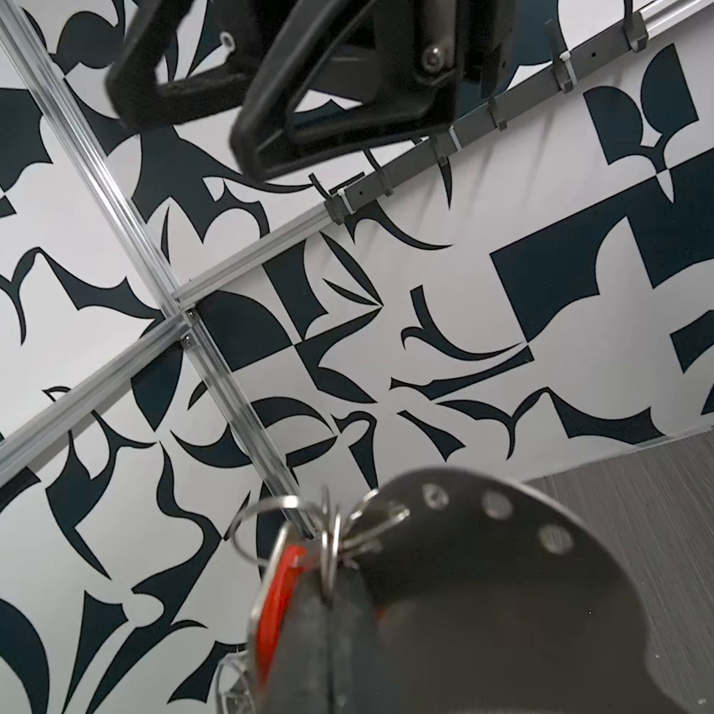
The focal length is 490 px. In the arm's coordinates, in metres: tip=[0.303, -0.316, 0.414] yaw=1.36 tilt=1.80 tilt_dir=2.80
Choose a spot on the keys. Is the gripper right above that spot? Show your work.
Keys: pixel (276, 589)
Where the gripper would land: (320, 603)
Gap right in the picture ≈ -0.003 m
Gap up in the picture ≈ -0.006 m, after correcting for the viewing angle (in raw pixels, the point is above the landing spot)
Picture right, in the arm's axes = (cos(yaw), sin(yaw)) = (cos(1.36), sin(1.36)) = (0.209, 0.978)
Picture up, in the arm's axes = (-sin(yaw), cos(yaw)) = (-0.978, 0.209)
Move = gap right × picture right + gap up × picture up = -0.003 × (0.209, 0.978) + (-0.006) × (-0.978, 0.209) = (0.005, -0.004) m
Target = tip + move = (0.303, -0.316) + (0.005, -0.004) = (0.308, -0.320) m
Length of the move = √(0.005² + (-0.004)²) = 0.006 m
Lined up (within 0.02 m)? 0.006 < 0.02, so yes
